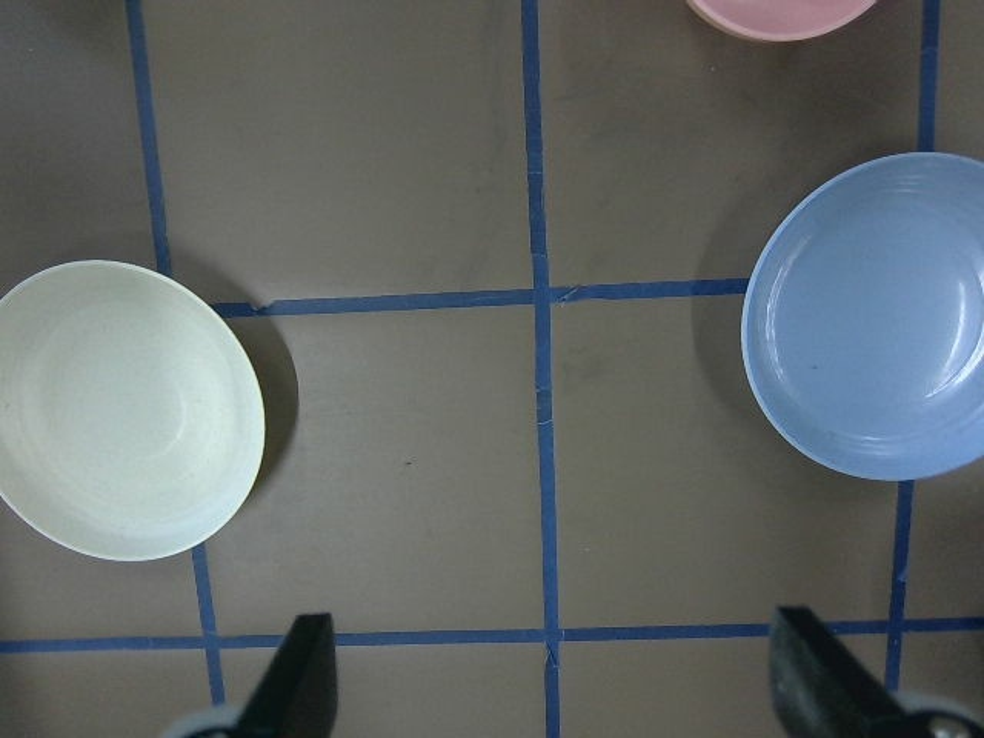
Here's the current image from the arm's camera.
Query: My fingers vs the blue plate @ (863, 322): how far apart, left to right?
[A] 22.1 cm right
[B] 22.1 cm left
Result: [A]
Query: Robot, how far forward along the gripper's pointing direction is the blue plate from your fingertips?
[A] 86.4 cm
[B] 30.3 cm
[C] 51.1 cm
[D] 17.9 cm
Result: [B]
Query: Which way in the onboard image, up or down, gets the tool pointing at the blue plate?
[A] up
[B] down
Result: [A]
